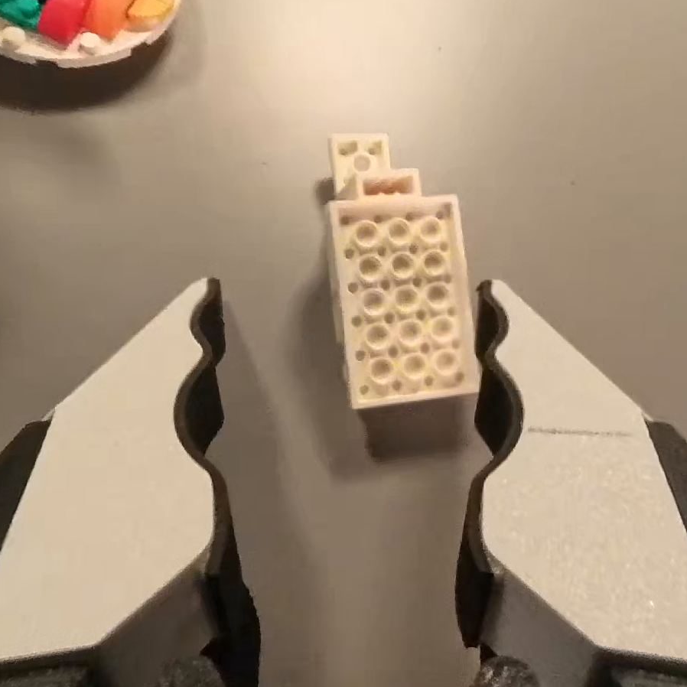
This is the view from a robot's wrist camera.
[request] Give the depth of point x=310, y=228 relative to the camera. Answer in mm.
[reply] Estimated at 168 mm.
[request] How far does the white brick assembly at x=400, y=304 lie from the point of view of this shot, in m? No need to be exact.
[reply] The white brick assembly at x=400, y=304 sits about 0.14 m away.
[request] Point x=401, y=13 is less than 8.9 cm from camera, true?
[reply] Nope.
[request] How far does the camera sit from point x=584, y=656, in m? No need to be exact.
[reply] It's about 0.06 m away.
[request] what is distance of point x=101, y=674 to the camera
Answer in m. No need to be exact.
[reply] That's 0.06 m.
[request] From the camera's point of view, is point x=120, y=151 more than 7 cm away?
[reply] Yep.
